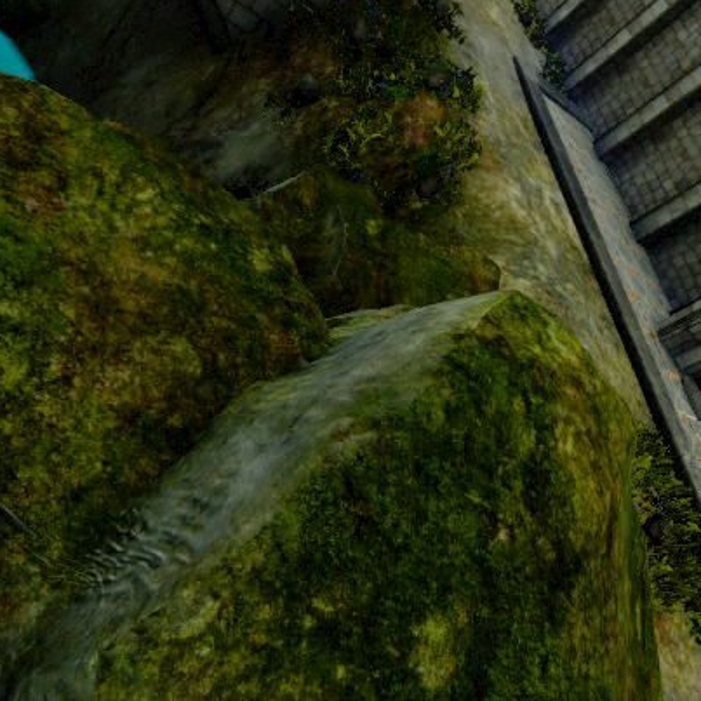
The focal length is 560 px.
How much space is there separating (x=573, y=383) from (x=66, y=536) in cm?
278

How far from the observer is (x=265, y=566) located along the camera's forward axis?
2123 mm

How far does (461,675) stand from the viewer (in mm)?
2124

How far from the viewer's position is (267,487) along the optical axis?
2336 mm

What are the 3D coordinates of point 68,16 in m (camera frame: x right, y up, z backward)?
(-7.68, 8.96, -16.42)

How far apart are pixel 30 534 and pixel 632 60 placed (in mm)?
22435

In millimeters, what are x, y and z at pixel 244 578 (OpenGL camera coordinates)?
(-415, -899, -2090)

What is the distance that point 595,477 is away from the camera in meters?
2.89

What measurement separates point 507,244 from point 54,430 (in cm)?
1086

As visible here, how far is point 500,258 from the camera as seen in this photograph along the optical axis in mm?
11858

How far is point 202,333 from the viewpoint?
11.8 ft

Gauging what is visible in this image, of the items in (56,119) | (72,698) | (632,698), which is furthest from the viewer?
(56,119)

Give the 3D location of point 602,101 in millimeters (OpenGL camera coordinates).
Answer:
(8501, 8203, -19810)

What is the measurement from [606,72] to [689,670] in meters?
18.6

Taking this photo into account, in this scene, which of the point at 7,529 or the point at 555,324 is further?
the point at 555,324

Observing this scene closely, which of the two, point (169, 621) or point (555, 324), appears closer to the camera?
point (169, 621)

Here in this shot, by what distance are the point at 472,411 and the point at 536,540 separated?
2.22 ft

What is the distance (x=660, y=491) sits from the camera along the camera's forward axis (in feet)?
31.6

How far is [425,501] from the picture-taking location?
95.0 inches

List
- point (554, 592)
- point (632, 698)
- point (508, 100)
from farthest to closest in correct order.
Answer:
point (508, 100)
point (632, 698)
point (554, 592)

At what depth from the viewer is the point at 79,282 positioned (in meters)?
3.37

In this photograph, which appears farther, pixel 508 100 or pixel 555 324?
pixel 508 100

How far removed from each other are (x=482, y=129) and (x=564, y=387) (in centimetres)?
1229
